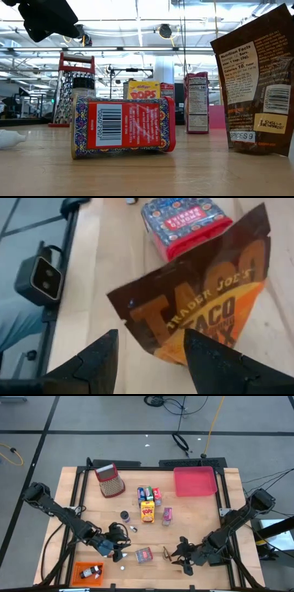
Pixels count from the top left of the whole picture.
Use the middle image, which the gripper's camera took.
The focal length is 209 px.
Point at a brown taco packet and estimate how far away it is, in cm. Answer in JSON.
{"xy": [200, 313], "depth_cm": 11.2}
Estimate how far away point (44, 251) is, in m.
0.276
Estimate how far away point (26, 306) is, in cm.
71.1
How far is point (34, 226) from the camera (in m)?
2.106
